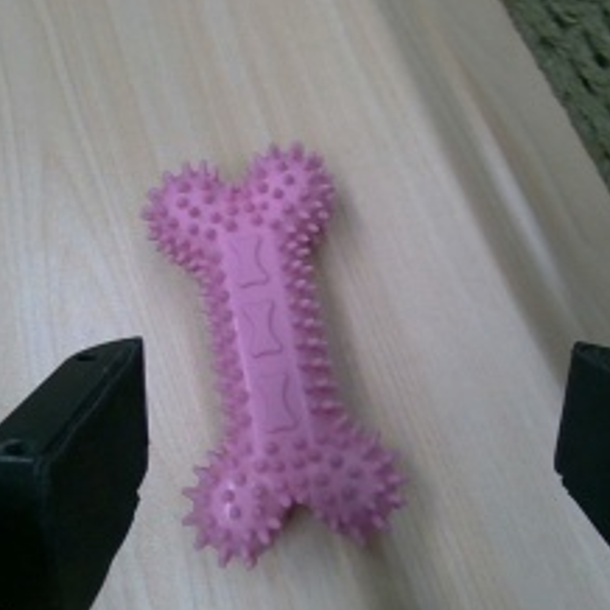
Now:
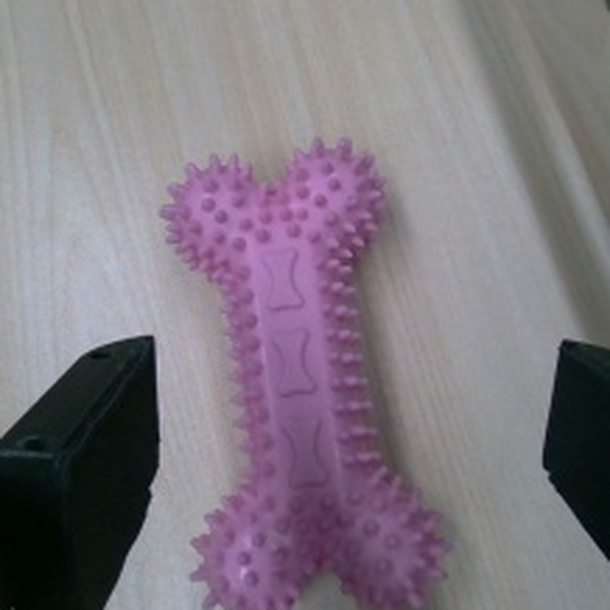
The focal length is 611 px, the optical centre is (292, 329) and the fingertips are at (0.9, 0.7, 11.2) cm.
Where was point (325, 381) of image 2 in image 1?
[290, 342]
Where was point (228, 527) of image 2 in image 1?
[213, 473]
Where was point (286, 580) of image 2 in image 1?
[266, 513]
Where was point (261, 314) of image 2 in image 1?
[232, 290]
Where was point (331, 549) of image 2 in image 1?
[303, 482]
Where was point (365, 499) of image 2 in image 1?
[330, 438]
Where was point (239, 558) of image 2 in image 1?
[224, 496]
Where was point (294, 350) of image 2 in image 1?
[262, 318]
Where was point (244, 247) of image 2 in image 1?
[215, 236]
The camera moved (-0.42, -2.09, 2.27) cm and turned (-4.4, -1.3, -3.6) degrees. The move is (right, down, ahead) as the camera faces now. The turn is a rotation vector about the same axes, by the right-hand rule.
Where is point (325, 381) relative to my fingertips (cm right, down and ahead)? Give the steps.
Same point in image 1: (290, 342)
Lens distortion: small
With the camera's turn undone = (290, 342) rotated by (4.4, 1.3, 3.6) degrees = (305, 295)
Disparity in y = 295 - 381 = -86 px
Pixels from centre = 295 - 329 = -34 px
Depth = (focal length * move down - pixels from centre * move ahead) / disparity = (611 * (-2.09) - (-34) * 2.27) / (-86) = (-1276.99 - (-77.18)) / (-86) = -1199.81 / (-86) = 14.0 cm
Right of the camera = (x - centre x) * depth / focal length = (325 - 292) * 14.0 / 611 = 0.8 cm
Down from the camera = (y - centre y) * depth / focal length = (381 - 329) * 14.0 / 611 = 1.2 cm
From the fingertips = (right, down, depth) - fingertips = (0.8, 1.2, 14.0) - (0.9, 0.7, 11.2) = (-0.1, 0.5, 2.8) cm
Between the fingers? no
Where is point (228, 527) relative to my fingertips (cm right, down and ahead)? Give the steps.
Same point in image 1: (213, 473)
Lens distortion: small
With the camera's turn undone = (213, 473) rotated by (4.4, 1.3, 3.6) degrees = (221, 419)
Disparity in y = 419 - 527 = -108 px
Pixels from centre = 419 - 329 = 90 px
Depth = (focal length * move down - pixels from centre * move ahead) / disparity = (611 * (-2.09) - 90 * 2.27) / (-108) = (-1276.99 - 204.3) / (-108) = -1481.29 / (-108) = 13.7 cm
Right of the camera = (x - centre x) * depth / focal length = (228 - 292) * 13.7 / 611 = -1.4 cm
Down from the camera = (y - centre y) * depth / focal length = (527 - 329) * 13.7 / 611 = 4.4 cm
From the fingertips = (right, down, depth) - fingertips = (-1.4, 4.4, 13.7) - (0.9, 0.7, 11.2) = (-2.3, 3.7, 2.5) cm
Between the fingers? no
